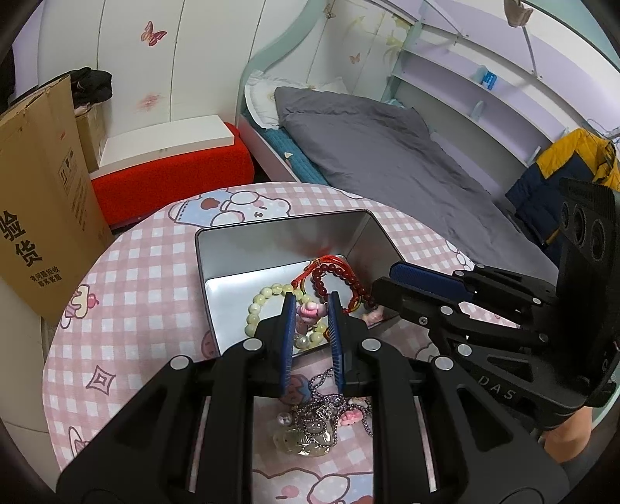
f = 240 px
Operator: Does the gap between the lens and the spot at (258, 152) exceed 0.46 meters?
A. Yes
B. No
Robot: A
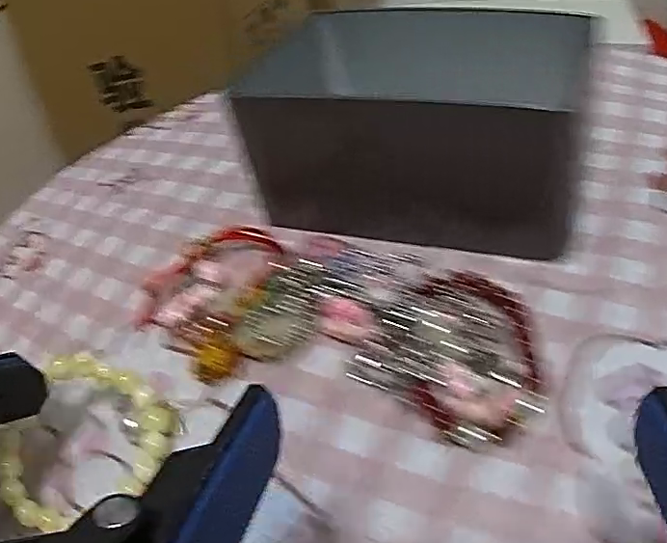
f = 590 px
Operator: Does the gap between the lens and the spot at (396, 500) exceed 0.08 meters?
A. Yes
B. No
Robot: A
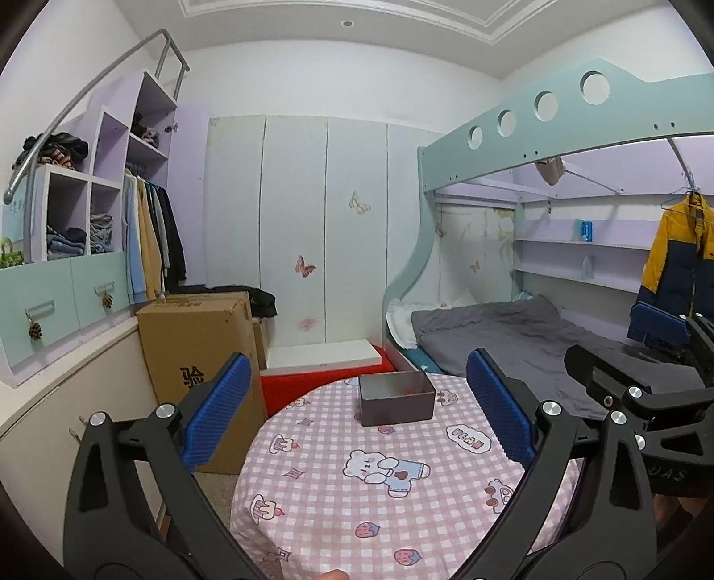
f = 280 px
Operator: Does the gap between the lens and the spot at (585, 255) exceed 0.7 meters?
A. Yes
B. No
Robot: A
